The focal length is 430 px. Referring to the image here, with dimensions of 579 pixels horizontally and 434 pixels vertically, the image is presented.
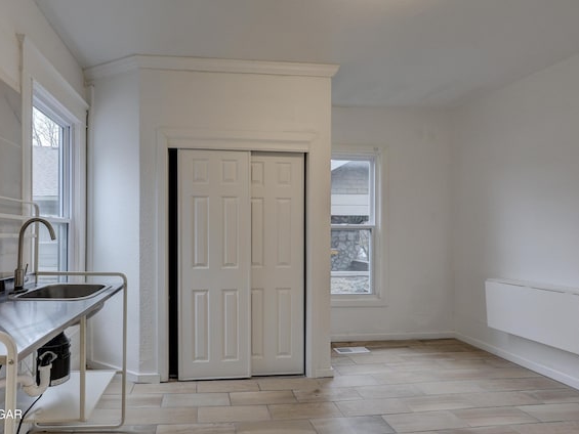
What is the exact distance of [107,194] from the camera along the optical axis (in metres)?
3.50

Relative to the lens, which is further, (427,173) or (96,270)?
(427,173)

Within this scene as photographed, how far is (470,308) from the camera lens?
4.63 meters

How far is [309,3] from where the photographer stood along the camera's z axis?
259cm

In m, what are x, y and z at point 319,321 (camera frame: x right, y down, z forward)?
(0.24, 0.86, 3.55)

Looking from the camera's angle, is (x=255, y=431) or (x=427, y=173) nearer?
(x=255, y=431)

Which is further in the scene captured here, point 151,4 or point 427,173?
point 427,173

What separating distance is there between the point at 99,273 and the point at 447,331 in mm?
3832

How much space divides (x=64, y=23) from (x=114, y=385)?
2.61m

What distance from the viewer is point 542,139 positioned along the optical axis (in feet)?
12.3

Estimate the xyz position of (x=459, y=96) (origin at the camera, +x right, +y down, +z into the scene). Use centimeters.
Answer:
(173, -123, 448)

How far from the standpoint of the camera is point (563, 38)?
3.10m

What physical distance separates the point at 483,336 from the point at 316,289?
2056 mm

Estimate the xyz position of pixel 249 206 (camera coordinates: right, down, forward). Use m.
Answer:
(-0.32, -0.09, 3.47)

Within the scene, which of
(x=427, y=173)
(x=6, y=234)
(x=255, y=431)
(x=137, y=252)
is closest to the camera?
(x=6, y=234)

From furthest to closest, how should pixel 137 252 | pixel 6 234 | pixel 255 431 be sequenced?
pixel 137 252 > pixel 255 431 > pixel 6 234

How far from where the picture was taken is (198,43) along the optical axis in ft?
10.2

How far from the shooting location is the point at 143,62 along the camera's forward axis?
10.9 feet

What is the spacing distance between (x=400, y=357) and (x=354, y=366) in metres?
0.56

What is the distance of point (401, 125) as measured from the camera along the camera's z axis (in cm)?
481

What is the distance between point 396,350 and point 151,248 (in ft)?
8.55

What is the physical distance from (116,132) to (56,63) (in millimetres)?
671

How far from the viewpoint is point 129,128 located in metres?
3.40
